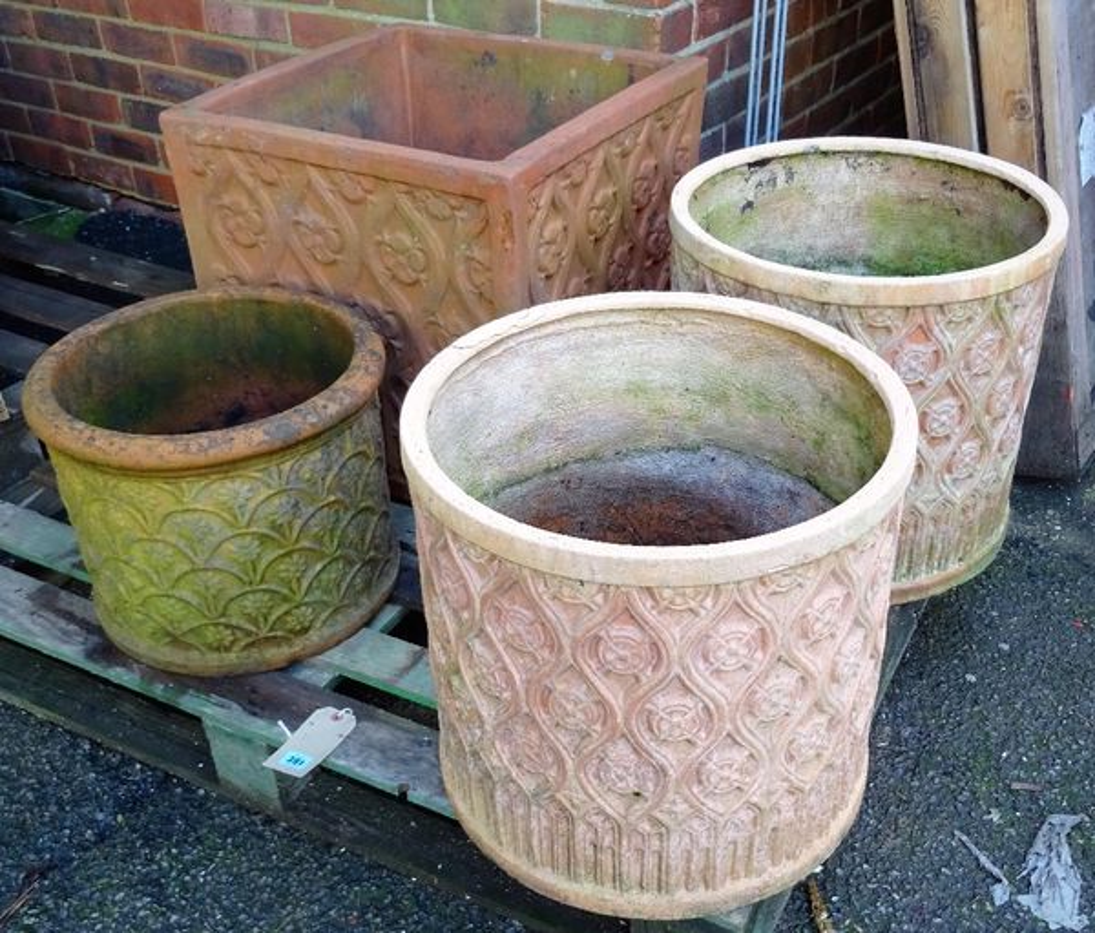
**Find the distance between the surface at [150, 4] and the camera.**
Approx. 3574 mm.

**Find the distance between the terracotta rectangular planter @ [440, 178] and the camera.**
Approx. 2449 mm.

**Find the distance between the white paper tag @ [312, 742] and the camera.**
Approx. 2421 mm.

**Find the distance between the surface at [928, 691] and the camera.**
Approx. 2704 mm.

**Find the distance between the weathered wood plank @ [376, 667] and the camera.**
Approx. 2541 mm.

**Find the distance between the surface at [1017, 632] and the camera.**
Approx. 2804 mm.

